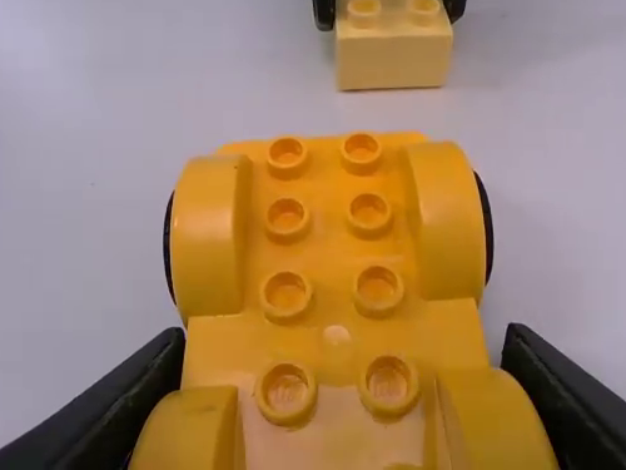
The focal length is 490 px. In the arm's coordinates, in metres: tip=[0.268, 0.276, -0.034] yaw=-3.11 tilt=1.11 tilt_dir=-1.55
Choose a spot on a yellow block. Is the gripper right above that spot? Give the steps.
Yellow block: pixel (393, 58)
Where the gripper would land: (348, 355)
Error right in the picture: about 0.014 m
Error up in the picture: about 0.081 m
Picture right, in the arm's axes = (cos(yaw), sin(yaw)) = (cos(-3.11), sin(-3.11)) = (-1.000, -0.032)
Picture up, in the arm's axes = (-sin(yaw), cos(yaw)) = (0.032, -1.000)
Move = error right * picture right + error up * picture up = 0.014 * (-1.000, -0.032) + 0.081 * (0.032, -1.000) = (-0.011, -0.081) m
Goal = tip + move = (0.268, 0.276) + (-0.011, -0.081) = (0.257, 0.195) m
Distance to move = sqrt((-0.011)^2 + (-0.081)^2) = 0.082 m
Lined up (within 0.02 m)? 0.082 >= 0.02, so no
